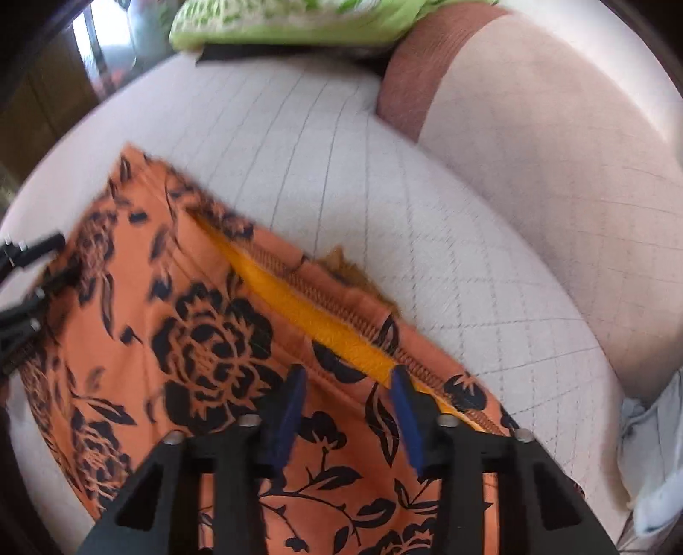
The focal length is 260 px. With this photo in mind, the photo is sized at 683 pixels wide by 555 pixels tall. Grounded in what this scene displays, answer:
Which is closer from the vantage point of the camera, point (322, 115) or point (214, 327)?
point (214, 327)

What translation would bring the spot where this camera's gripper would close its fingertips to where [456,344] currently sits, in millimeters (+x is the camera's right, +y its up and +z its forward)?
(78, 5, 46)

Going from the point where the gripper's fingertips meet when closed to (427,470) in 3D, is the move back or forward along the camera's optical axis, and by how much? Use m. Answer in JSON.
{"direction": "back", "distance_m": 0.069}

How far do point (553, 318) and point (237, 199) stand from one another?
31.0 cm

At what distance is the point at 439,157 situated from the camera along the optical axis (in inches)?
8.68

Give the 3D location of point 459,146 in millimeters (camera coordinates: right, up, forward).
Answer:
(104, 141, 196)

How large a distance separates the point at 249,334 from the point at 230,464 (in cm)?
10.0

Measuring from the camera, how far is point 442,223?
21.3 cm

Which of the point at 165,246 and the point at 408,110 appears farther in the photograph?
the point at 408,110

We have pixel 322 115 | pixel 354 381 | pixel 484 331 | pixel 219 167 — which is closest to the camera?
pixel 354 381

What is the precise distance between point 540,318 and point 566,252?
0.065 metres

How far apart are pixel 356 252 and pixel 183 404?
0.515 feet

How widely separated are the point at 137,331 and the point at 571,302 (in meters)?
0.359

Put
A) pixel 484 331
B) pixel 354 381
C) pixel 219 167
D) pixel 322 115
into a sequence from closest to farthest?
pixel 354 381 < pixel 484 331 < pixel 219 167 < pixel 322 115

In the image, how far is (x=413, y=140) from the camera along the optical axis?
0.230 meters

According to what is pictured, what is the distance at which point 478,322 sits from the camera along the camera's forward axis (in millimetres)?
184

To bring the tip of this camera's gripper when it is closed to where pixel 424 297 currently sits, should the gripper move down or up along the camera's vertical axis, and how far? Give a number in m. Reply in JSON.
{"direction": "up", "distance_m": 0.038}

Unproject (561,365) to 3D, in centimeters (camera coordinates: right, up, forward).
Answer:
(20.2, -6.1, 18.0)

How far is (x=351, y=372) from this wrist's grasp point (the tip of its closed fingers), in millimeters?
12

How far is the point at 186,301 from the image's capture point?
0.147 metres

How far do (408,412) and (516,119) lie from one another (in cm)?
22.9

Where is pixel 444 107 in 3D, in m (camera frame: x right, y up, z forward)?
(0.090, 0.177, 0.181)

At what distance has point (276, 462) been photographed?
6.3cm

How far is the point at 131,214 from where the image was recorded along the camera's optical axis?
0.160 m

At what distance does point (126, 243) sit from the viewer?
0.152 metres

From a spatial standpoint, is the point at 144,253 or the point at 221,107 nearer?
the point at 144,253

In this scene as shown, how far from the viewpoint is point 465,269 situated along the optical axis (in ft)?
0.659
